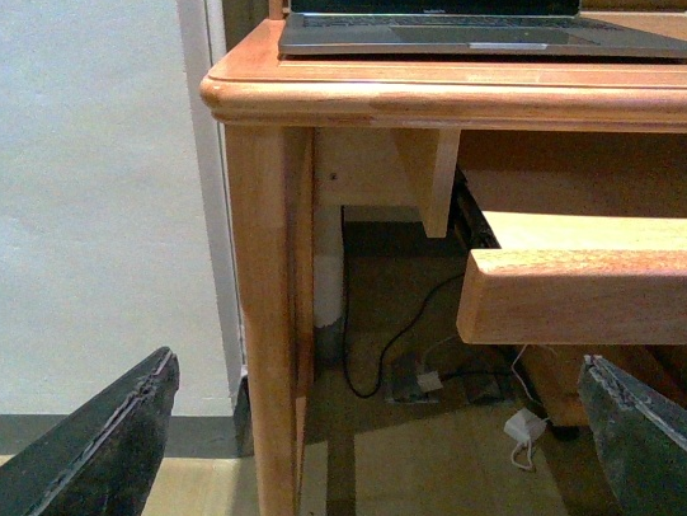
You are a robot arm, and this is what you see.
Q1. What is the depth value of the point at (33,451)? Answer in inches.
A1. Roughly 2.7 inches.

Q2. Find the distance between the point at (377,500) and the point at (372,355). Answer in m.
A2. Roughly 0.364 meters.

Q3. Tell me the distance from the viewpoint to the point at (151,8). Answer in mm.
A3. Roughly 538 millimeters.

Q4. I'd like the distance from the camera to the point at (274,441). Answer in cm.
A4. Roughly 47.9 centimeters.

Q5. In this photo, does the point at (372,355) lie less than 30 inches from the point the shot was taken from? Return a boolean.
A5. False

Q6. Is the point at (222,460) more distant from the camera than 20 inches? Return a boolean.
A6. True

